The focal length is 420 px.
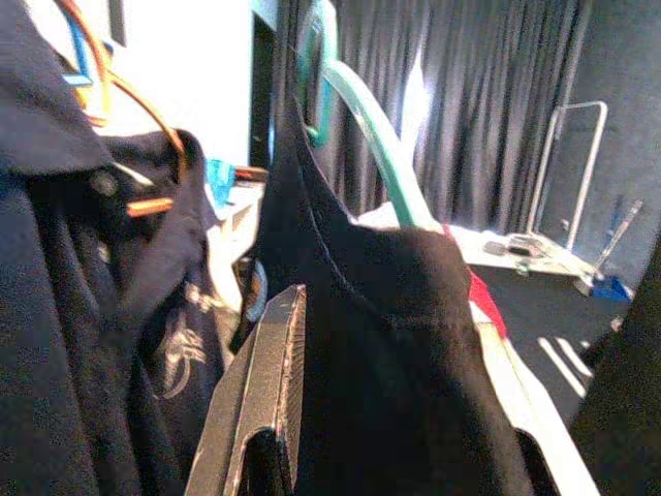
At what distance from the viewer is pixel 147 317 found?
0.286 m

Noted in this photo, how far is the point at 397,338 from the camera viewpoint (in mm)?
81

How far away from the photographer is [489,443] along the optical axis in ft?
0.214

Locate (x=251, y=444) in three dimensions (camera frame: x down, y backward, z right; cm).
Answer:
(3.1, -6.4, -1.2)

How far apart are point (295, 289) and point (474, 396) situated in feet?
0.140

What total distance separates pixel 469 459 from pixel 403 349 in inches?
0.82

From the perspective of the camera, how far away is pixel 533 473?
0.063 metres

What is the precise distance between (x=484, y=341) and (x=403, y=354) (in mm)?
15

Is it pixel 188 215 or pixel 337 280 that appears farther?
pixel 188 215

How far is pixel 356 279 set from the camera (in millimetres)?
96

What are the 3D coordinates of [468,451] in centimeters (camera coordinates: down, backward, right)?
(3.3, -6.7, 2.2)

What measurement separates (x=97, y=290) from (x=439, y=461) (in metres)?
0.254

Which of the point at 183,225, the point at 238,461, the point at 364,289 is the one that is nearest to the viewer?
the point at 238,461

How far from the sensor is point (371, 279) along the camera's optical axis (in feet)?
0.297

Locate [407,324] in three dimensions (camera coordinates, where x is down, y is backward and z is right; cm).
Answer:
(1.5, -7.8, 1.5)

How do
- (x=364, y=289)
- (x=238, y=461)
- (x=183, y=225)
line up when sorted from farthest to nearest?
(x=183, y=225)
(x=364, y=289)
(x=238, y=461)

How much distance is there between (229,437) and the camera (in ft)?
0.215

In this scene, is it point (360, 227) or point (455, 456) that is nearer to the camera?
point (455, 456)

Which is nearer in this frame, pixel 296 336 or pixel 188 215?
pixel 296 336

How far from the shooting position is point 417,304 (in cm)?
7.8

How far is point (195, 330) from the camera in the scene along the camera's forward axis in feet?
1.253
